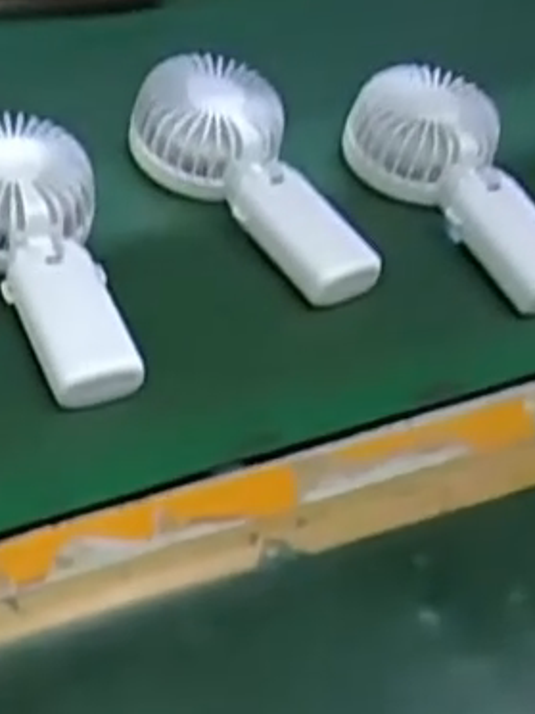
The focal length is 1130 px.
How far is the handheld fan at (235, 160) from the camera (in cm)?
63.0
